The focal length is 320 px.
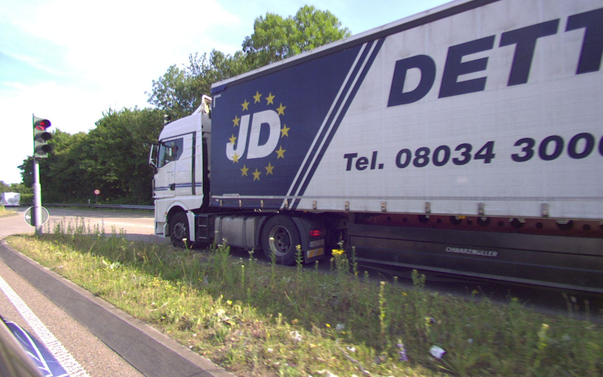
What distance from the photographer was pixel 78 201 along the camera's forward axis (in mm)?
54831

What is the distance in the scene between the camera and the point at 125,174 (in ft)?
132

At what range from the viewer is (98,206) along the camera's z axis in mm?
45510

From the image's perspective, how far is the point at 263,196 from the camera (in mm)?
6590

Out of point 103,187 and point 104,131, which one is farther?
point 103,187

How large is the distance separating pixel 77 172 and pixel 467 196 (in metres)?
56.6

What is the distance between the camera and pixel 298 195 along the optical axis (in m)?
6.05

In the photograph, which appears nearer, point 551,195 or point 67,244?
point 551,195

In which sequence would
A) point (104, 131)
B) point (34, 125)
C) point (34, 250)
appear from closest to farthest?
point (34, 250)
point (34, 125)
point (104, 131)

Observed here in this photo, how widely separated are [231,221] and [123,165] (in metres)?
34.7

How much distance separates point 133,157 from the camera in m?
38.3

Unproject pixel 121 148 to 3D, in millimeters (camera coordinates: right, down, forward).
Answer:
(-21014, -4512, 37338)

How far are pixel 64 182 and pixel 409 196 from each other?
207 ft

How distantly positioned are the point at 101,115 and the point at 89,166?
371 inches

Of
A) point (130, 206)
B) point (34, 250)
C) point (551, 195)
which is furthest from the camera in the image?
point (130, 206)

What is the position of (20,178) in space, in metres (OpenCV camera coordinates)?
(-60.69, -2.12, 68.58)

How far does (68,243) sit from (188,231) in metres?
2.99

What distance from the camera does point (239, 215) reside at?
25.5 feet

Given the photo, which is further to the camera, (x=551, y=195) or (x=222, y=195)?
(x=222, y=195)

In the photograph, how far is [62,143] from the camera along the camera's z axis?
56.9 metres

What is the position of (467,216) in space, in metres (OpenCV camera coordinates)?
(2.26, 0.37, 4.50)

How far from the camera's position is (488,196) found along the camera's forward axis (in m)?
4.23

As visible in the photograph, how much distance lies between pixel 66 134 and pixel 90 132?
1869 cm
